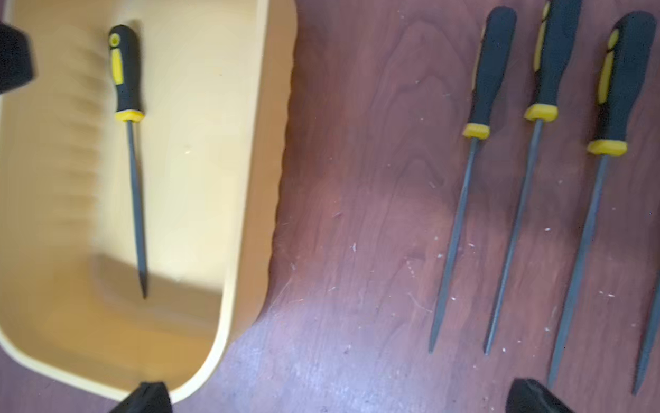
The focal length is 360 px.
### Find the distance between the spot at (227, 8) and the camera. Use inches. Use a full sentence.
The depth at the spot at (227, 8) is 9.1 inches.

### Measure the straight-line distance from the spot at (297, 89) to the spot at (568, 46). Use inches. Use a full sentence.
The actual distance between the spot at (297, 89) and the spot at (568, 46) is close to 5.7 inches.

### Let me know the depth of the spot at (297, 89). Use inches. Use a full sentence.
In this image, the depth of the spot at (297, 89) is roughly 8.7 inches.

### Find the distance between the spot at (563, 311) and the camera. Use inches. Use a full sentence.
The distance between the lens and the spot at (563, 311) is 6.9 inches.

### At what distance from the camera does the spot at (481, 229) appear, in inches? Use a full sentence.
In camera coordinates, the spot at (481, 229) has a depth of 7.4 inches.

### camera to the spot at (652, 284) distance pls
Use inches. Use a full sentence.
The camera is separated from the spot at (652, 284) by 6.6 inches.

### Estimate depth: the spot at (568, 46). Use inches. Use a full sentence.
The range from the camera to the spot at (568, 46) is 6.5 inches.

### Please tell me the depth of the spot at (401, 156) as seen from the camera. Use inches. Use a full sentence.
The spot at (401, 156) is at a depth of 7.9 inches.

